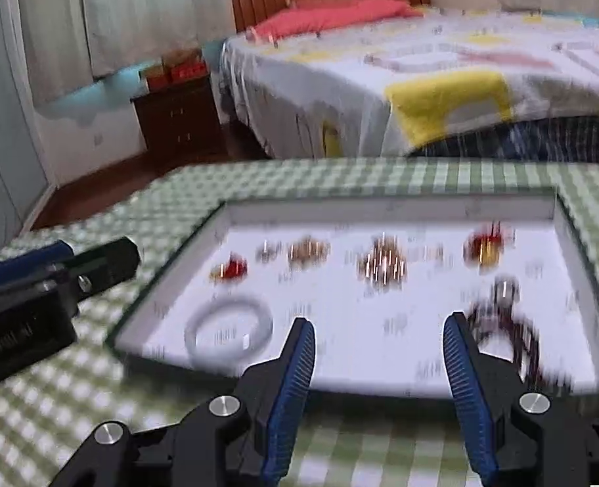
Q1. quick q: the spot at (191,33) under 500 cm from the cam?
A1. yes

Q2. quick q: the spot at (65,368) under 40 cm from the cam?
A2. yes

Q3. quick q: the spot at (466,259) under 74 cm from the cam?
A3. yes

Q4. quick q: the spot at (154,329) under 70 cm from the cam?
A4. yes

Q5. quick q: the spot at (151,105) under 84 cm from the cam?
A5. no

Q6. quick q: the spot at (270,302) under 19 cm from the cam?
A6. no

